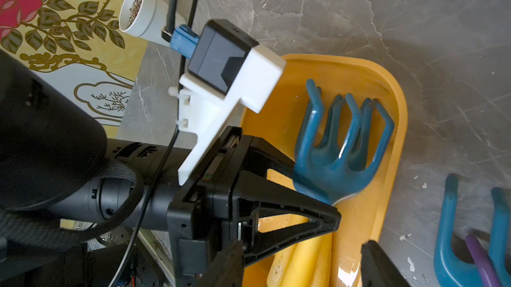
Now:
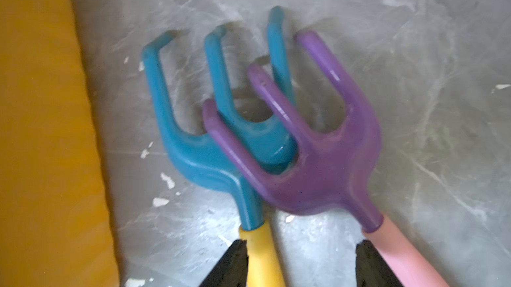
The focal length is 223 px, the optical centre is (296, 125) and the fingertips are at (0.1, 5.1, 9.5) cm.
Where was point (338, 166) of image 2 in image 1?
out of view
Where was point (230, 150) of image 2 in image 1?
out of view
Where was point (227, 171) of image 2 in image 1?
out of view
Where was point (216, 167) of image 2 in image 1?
out of view
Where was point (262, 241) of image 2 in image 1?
out of view
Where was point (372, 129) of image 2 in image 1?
out of view
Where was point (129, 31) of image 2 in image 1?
[425, 162]
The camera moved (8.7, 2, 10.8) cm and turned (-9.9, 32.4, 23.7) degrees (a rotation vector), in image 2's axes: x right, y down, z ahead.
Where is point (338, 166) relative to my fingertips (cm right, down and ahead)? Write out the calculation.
Same point in image 1: out of view, so can't triangulate
Depth by eye ≈ 11.5 cm
Right of the camera = (x - centre x) * depth / focal length = (338 - 296) * 11.5 / 223 = 2.2 cm
Down from the camera = (y - centre y) * depth / focal length = (166 - 125) * 11.5 / 223 = 2.1 cm
From the fingertips = (right, down, depth) - fingertips = (2.2, 2.1, 11.5) - (0.1, 5.1, 9.5) = (2.1, -3.0, 2.0) cm
Would closing now pinch that exact spot? no
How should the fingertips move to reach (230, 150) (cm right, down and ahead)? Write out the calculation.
Same point in image 1: out of view, so can't triangulate
Depth by eye ≈ 11.2 cm
Right of the camera = (x - centre x) * depth / focal length = (230 - 296) * 11.2 / 223 = -3.3 cm
Down from the camera = (y - centre y) * depth / focal length = (150 - 125) * 11.2 / 223 = 1.3 cm
From the fingertips = (right, down, depth) - fingertips = (-3.3, 1.3, 11.2) - (0.1, 5.1, 9.5) = (-3.4, -3.8, 1.7) cm
Would closing now pinch that exact spot? no
